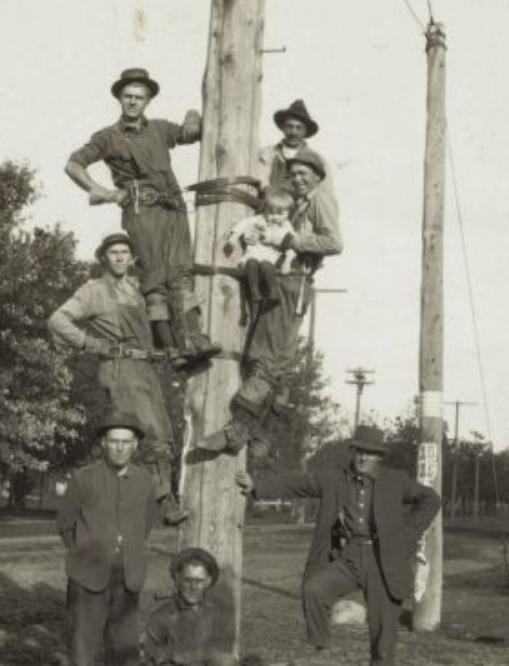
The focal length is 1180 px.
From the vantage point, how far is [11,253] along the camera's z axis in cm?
3176

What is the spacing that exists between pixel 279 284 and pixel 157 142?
117 cm

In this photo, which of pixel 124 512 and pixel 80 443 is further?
pixel 80 443

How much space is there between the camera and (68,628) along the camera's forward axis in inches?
297

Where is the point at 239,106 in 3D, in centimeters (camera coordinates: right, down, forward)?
(-9, -125, 657)

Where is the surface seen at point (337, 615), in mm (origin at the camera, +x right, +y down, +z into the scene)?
(1075, 3672, 15225)

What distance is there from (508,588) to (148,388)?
56.6ft

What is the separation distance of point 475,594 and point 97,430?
15.2 metres

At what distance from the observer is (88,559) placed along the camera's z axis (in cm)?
754

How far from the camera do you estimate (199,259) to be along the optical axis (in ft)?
21.7

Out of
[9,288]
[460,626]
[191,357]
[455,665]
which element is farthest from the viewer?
[9,288]

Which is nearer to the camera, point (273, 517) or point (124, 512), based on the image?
point (124, 512)

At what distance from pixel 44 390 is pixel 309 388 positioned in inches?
979

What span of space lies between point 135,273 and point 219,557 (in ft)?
5.68

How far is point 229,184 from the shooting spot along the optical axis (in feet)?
21.3

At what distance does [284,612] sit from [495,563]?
49.5 feet

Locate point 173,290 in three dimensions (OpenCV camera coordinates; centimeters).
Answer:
(-45, -24, 661)

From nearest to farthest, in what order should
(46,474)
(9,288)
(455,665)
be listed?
(455,665), (9,288), (46,474)

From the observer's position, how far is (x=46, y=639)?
12.2 meters

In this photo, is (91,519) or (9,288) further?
(9,288)

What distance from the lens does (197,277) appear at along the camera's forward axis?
6.60m

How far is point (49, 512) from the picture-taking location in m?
51.2

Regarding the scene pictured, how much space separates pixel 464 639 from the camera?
14755 millimetres
